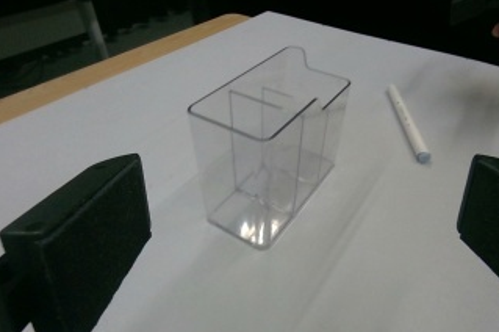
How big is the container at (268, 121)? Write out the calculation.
Real size ~ 14.9 cm
Edges: (206, 208), (314, 68)
Apparent size = sqrt((314 - 206)**2 + (208 - 68)**2) = 177 px
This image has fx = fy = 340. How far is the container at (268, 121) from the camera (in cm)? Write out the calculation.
Depth = focal length * real size / apparent size = 340 * 14.9 / 177 = 28.6 cm
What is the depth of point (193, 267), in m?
0.249
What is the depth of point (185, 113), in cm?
40.0
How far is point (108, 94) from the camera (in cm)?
42.7
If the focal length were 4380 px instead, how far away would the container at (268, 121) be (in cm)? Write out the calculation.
Depth = focal length * real size / apparent size = 4380 * 14.9 / 177 = 368.7 cm
